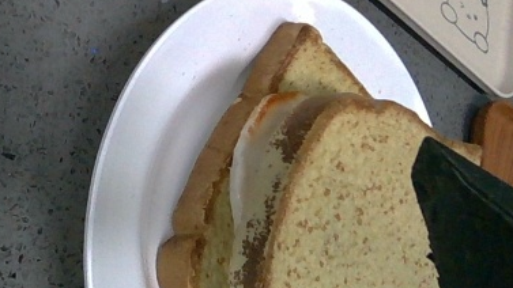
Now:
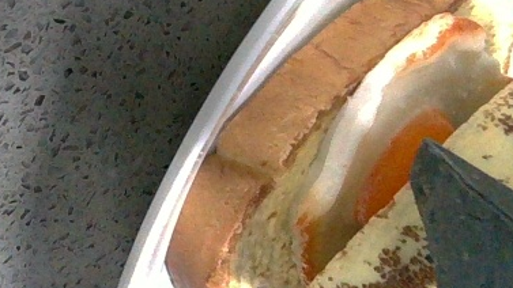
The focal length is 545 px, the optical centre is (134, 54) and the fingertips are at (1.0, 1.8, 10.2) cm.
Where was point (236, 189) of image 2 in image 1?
[182, 248]
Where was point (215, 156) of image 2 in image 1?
[173, 238]
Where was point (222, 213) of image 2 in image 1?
[180, 267]
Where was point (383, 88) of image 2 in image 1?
[241, 153]
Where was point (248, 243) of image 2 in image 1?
[211, 283]
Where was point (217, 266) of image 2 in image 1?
out of view
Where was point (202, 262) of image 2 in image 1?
out of view
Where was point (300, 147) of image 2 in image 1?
[212, 208]
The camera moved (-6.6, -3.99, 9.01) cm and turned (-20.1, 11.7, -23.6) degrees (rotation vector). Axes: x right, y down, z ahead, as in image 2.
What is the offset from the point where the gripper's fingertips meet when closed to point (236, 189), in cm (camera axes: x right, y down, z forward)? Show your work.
In image 1: (182, 248)
Lens distortion: small
Without the rotation = (182, 248) rotated by (20.1, -11.7, 23.6) degrees = (33, 35)
Disparity in x = 33 − 236 = -203 px
Pixels from centre = 33 − 134 = -101 px
Depth = (focal length × move right − pixels from centre × move ahead) ÷ disparity = (545 × (-6.6) − (-101) × 9.01) ÷ (-203) = (-3597 − (-910.01)) ÷ (-203) = -2686.99 ÷ (-203) = 13.2 cm
Right of the camera = (x − centre x) × depth ÷ focal length = (236 − 134) × 13.2 ÷ 545 = 2.5 cm
Down from the camera = (y − centre y) × depth ÷ focal length = (189 − 54) × 13.2 ÷ 545 = 3.3 cm
From the fingertips = (right, down, depth) − fingertips = (2.5, 3.3, 13.2) − (1.0, 1.8, 10.2) = (1.5, 1.5, 3.0) cm
Would closing now pinch that exact spot? no
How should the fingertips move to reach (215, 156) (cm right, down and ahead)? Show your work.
In image 1: (173, 238)
Lens distortion: small
Without the rotation = (173, 238) rotated by (20.1, -11.7, 23.6) degrees = (28, 24)
Disparity in x = 28 − 215 = -187 px
Pixels from centre = 28 − 134 = -106 px
Depth = (focal length × move right − pixels from centre × move ahead) ÷ disparity = (545 × (-6.6) − (-106) × 9.01) ÷ (-187) = (-3597 − (-955.06)) ÷ (-187) = -2641.94 ÷ (-187) = 14.1 cm
Right of the camera = (x − centre x) × depth ÷ focal length = (215 − 134) × 14.1 ÷ 545 = 2.1 cm
Down from the camera = (y − centre y) × depth ÷ focal length = (156 − 54) × 14.1 ÷ 545 = 2.6 cm
From the fingertips = (right, down, depth) − fingertips = (2.1, 2.6, 14.1) − (1.0, 1.8, 10.2) = (1.1, 0.8, 3.9) cm
Would closing now pinch that exact spot? no
